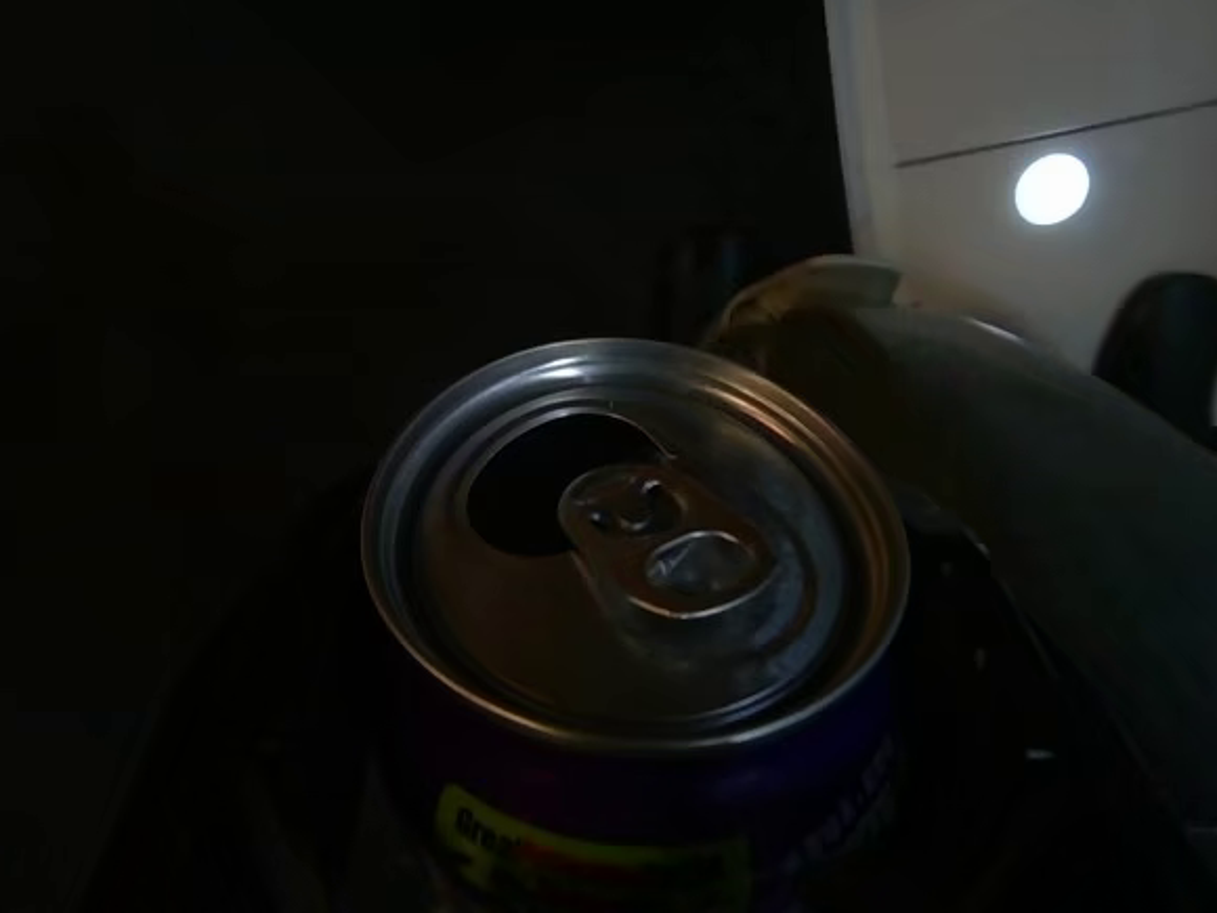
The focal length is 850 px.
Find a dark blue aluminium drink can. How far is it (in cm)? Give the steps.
Pixel: (634, 565)
Edges: (389, 626), (897, 626)
Apparent span = 897 - 389 = 508 px
Actual span: about 4.1 cm
Depth = focal length * actual span / apparent span = 850 * 4.1 / 508 = 6.9 cm
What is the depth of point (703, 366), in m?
0.09
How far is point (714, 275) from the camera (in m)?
0.54
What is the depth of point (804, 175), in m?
0.53
